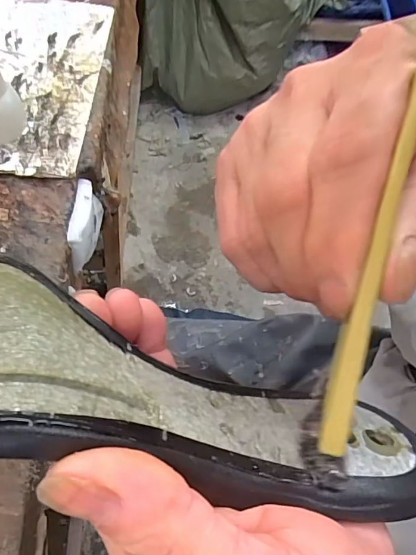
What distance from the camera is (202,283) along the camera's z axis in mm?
1239

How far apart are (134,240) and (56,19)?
0.72m

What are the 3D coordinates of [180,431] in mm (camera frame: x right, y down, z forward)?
(-8, 44, 115)

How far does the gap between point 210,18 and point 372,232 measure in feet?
4.47

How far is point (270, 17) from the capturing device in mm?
1316

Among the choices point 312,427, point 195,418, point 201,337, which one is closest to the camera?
point 195,418

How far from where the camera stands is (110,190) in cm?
57.6

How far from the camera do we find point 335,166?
130 millimetres

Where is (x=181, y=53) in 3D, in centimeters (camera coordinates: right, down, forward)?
(-10.3, -60.6, 138.2)

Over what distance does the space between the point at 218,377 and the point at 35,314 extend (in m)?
0.41

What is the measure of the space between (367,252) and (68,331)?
3.28 inches

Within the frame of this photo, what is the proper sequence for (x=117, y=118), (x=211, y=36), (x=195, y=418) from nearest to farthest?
(x=195, y=418), (x=117, y=118), (x=211, y=36)

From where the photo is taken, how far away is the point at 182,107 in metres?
1.51

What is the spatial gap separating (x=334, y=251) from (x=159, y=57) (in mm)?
1399

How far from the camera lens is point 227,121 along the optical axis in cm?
155.3

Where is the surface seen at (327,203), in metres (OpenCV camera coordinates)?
(0.030, -0.017, 0.131)

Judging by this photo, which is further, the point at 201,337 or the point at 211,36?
the point at 211,36

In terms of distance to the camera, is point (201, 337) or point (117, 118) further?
point (117, 118)

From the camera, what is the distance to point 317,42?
1.66m

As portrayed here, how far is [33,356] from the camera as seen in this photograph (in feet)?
0.31

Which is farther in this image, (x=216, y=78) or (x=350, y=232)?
(x=216, y=78)

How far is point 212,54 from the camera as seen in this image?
137.8 cm

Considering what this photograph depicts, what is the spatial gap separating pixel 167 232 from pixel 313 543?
123.0 centimetres
